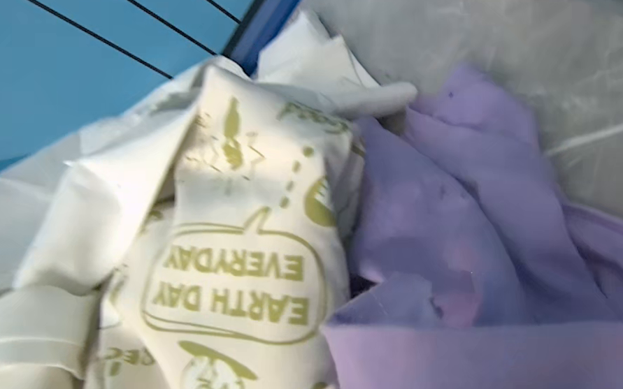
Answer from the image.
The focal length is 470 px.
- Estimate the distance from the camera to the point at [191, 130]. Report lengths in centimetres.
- 22.6 cm
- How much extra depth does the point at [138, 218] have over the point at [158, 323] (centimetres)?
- 4.4 cm
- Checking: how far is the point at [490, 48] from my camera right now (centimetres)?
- 25.5 cm
